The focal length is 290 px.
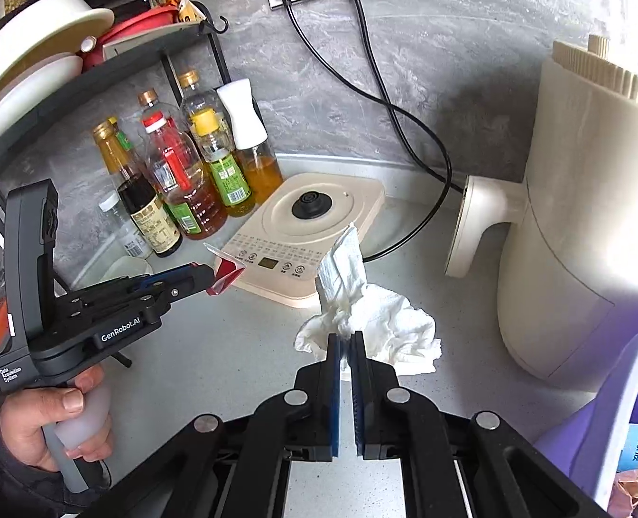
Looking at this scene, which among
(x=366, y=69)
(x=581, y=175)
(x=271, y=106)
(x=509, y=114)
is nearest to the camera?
(x=581, y=175)

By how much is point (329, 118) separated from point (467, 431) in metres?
0.417

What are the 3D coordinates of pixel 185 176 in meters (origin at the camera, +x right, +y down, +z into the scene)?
(-0.199, -0.122, 0.387)

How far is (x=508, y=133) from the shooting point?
272 mm

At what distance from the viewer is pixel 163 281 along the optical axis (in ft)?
0.585

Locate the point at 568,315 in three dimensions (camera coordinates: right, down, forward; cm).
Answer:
(16.1, 3.6, 13.5)

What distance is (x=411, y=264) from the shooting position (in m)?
0.328

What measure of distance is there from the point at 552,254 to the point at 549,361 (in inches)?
3.78

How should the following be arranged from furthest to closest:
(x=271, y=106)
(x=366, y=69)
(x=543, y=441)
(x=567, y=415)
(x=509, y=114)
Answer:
1. (x=271, y=106)
2. (x=366, y=69)
3. (x=509, y=114)
4. (x=567, y=415)
5. (x=543, y=441)

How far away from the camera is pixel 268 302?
339mm

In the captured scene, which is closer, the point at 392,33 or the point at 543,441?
the point at 543,441

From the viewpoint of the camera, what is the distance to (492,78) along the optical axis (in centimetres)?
23.6

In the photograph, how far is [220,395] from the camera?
26.8 cm

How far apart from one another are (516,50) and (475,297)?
281 mm

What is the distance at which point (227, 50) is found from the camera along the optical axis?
369 mm

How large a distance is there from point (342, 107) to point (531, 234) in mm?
304

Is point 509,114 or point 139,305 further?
point 509,114

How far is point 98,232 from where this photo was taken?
1.392ft

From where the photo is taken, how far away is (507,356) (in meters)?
0.223

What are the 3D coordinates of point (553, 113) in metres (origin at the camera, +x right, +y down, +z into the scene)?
(0.143, -0.093, 0.120)

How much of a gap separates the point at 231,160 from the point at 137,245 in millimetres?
226

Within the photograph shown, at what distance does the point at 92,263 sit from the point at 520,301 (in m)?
0.629

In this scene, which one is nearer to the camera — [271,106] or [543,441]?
[543,441]
